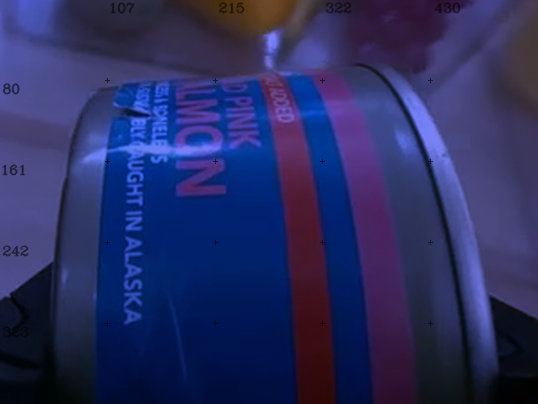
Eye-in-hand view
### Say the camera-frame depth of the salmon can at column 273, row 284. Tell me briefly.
Roughly 2.7 in.

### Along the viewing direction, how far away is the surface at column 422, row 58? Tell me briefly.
Its depth is about 11.9 in.

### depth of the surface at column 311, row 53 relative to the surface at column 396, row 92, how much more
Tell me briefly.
8.6 in.

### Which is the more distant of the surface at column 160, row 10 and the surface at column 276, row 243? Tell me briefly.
The surface at column 160, row 10.

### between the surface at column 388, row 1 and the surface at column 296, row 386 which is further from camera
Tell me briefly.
It would be the surface at column 388, row 1.

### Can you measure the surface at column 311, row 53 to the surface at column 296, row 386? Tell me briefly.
Around 10.2 in, point to point.

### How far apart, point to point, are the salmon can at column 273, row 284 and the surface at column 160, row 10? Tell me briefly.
Straight line: 9.2 in.

